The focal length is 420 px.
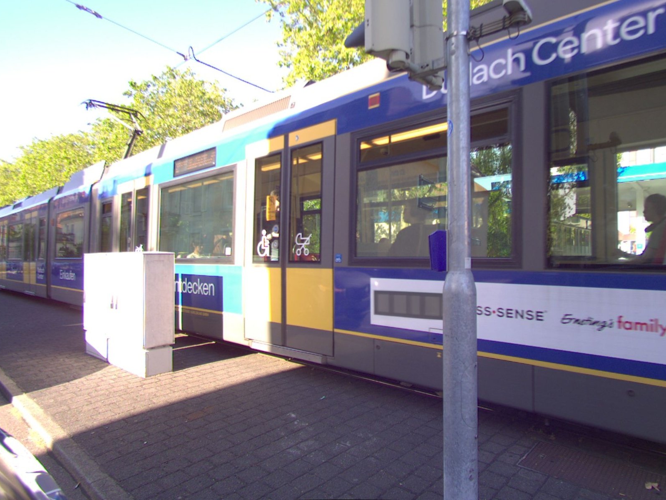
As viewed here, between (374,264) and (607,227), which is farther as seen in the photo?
(374,264)

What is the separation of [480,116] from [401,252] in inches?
74.9

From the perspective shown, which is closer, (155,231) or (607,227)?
(607,227)

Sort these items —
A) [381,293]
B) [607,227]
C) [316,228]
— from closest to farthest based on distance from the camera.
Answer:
[607,227]
[381,293]
[316,228]

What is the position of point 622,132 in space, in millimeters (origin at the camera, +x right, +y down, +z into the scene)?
(3075, -1214, 4300)

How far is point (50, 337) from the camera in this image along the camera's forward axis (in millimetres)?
7389

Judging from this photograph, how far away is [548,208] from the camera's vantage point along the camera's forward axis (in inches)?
103

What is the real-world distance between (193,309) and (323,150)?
310 centimetres

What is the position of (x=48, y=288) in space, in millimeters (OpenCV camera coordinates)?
(-7523, 988, 11299)

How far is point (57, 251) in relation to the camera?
10.9 metres

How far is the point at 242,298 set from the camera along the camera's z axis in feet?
16.9

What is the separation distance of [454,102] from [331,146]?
97.1 inches

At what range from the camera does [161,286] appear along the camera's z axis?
4.85 metres

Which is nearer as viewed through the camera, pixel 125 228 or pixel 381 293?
pixel 381 293

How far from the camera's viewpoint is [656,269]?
7.70 ft

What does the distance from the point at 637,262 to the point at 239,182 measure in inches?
174

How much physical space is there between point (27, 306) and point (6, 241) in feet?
15.5

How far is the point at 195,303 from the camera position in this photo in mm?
5948

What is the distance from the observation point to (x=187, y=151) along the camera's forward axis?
633 centimetres

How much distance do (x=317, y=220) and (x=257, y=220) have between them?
0.99m

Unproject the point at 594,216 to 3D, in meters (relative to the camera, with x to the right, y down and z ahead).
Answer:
(1.69, -0.21, 2.62)

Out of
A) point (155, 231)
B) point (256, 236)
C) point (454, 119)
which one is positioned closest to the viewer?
point (454, 119)

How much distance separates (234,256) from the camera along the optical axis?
5420mm
